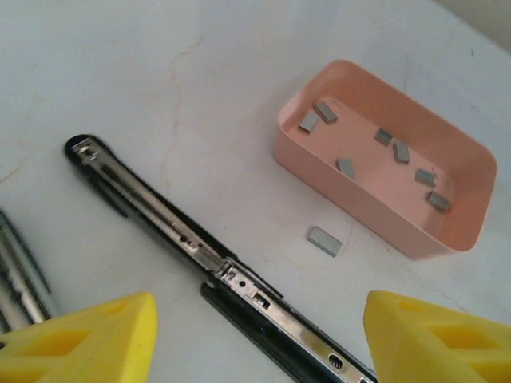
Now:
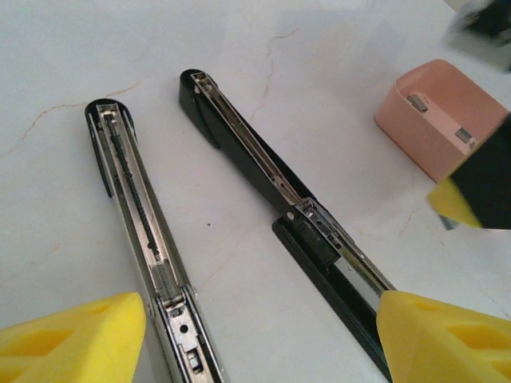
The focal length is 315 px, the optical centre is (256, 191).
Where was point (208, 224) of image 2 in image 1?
hidden
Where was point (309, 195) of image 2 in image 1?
[228, 254]
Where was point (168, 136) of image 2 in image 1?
[67, 219]
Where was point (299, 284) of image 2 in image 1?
[237, 349]
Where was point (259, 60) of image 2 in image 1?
[162, 90]
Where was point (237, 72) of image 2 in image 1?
[139, 112]
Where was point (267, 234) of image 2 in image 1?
[196, 301]
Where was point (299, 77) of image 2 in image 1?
[211, 98]
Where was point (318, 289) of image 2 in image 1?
[259, 348]
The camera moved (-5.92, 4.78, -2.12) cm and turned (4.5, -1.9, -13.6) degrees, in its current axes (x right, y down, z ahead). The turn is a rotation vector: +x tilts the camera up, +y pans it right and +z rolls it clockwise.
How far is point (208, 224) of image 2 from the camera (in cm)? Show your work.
Match in image 1: hidden, so can't triangulate
Estimated depth ≈ 21.4 cm
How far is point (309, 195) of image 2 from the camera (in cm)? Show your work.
Match in image 1: (228, 254)
Lens distortion: small
With the camera's turn undone = (228, 254) rotated by (-4.5, 1.9, 13.6) degrees = (221, 272)
Parallax in x = 221 − 309 = -88 px
Pixels from centre = 221 − 256 = -35 px
Depth = (focal length × move right − pixels from centre × move ahead) / parallax = (315 × (-5.92) − (-35) × (-2.12)) / (-88) = (-1864.8 − 74.2) / (-88) = -1939 / (-88) = 22.0 cm
